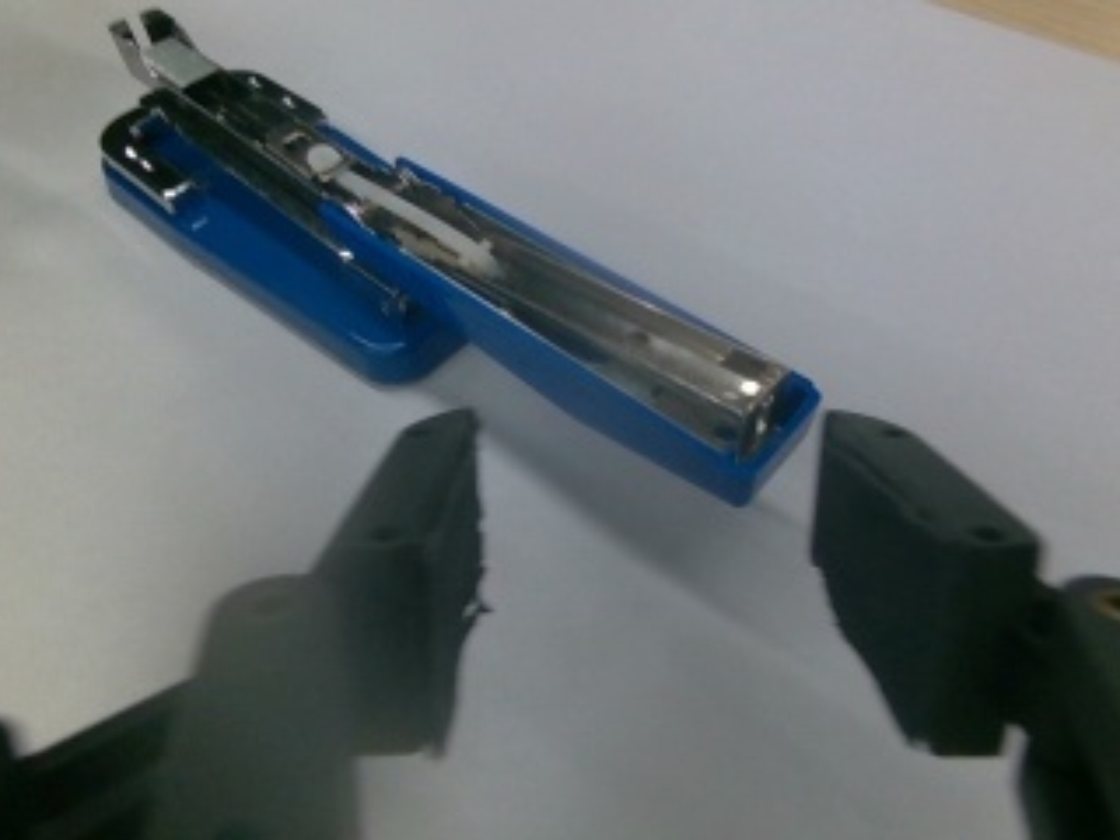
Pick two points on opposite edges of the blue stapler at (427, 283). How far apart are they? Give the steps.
Actual size ≈ 4.8 cm
Opposite edges: (372, 380), (476, 198)
Size in the image = sqrt((476 - 372)^2 + (380 - 198)^2) = 210 px
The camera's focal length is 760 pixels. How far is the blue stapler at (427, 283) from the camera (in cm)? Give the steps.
Distance = focal length * actual size / size in the image = 760 * 4.8 / 210 = 17.4 cm
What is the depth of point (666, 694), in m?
0.135
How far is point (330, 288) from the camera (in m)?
0.182
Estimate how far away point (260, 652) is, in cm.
6.3
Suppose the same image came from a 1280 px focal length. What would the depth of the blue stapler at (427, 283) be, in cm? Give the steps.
Distance = focal length * actual size / size in the image = 1280 * 4.8 / 210 = 29.3 cm
